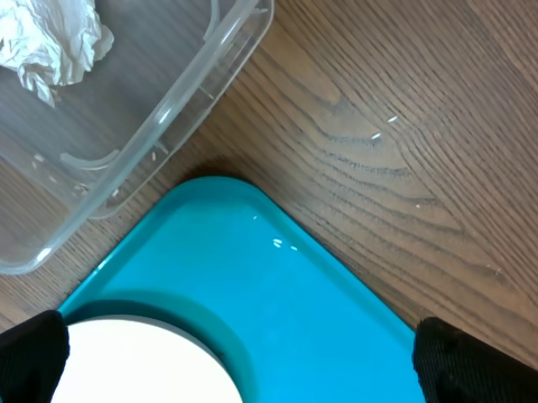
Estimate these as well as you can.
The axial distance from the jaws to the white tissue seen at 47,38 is 13.4cm.
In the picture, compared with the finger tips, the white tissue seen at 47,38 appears higher.
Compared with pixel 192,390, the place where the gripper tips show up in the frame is higher.
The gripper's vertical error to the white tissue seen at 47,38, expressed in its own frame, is 6.6cm up.
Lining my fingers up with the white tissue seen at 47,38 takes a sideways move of 10.1cm to the left.
